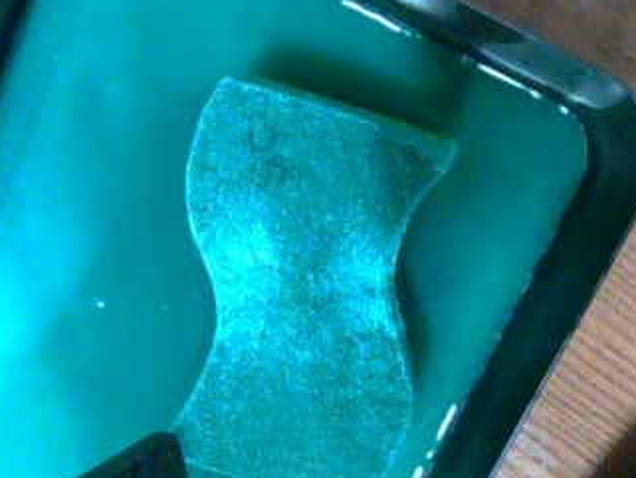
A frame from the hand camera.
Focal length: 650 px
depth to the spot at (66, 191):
216 millimetres.
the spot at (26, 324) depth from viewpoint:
226 millimetres.
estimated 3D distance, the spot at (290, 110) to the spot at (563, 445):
145 millimetres.
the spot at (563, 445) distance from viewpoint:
212 millimetres.
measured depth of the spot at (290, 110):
178 millimetres.
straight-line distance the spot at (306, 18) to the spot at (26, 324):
132 millimetres.
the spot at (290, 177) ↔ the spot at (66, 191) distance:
78 millimetres.
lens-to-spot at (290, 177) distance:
180 millimetres.
